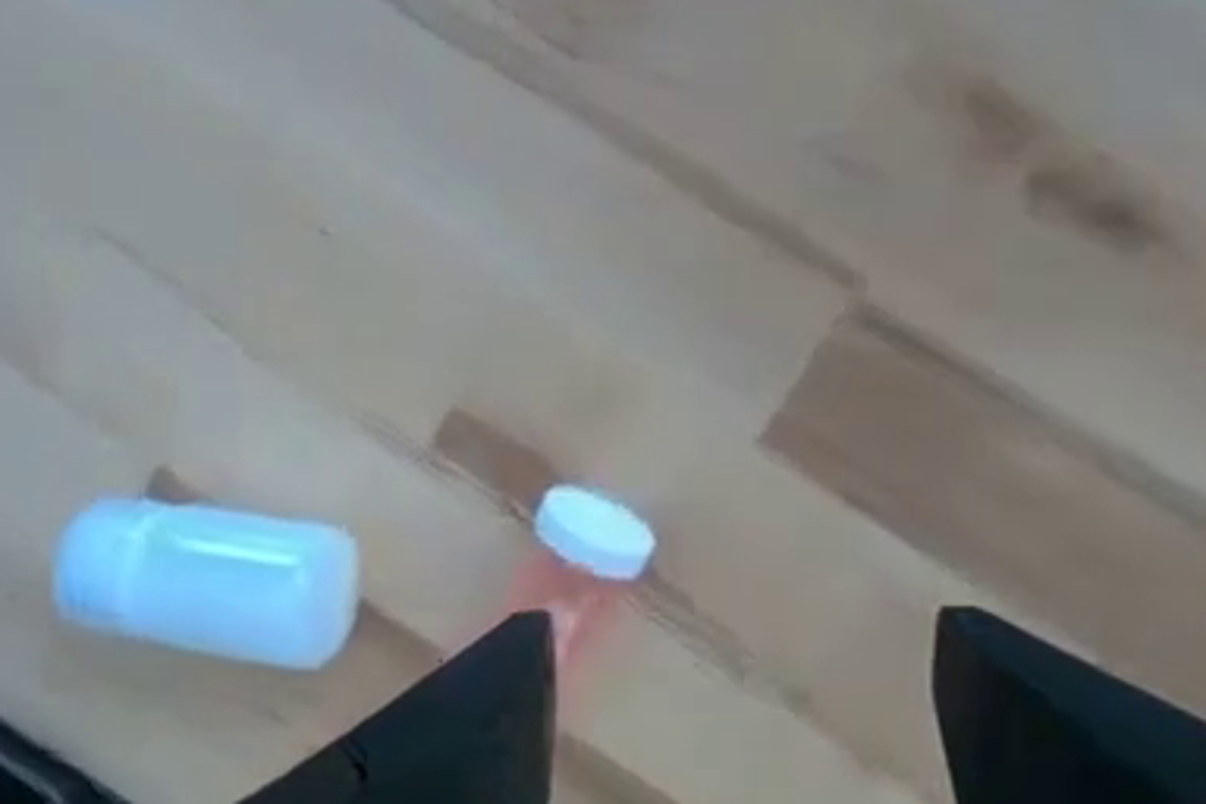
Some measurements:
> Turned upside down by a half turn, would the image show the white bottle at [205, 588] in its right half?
Yes.
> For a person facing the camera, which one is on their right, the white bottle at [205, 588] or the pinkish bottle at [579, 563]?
The white bottle.
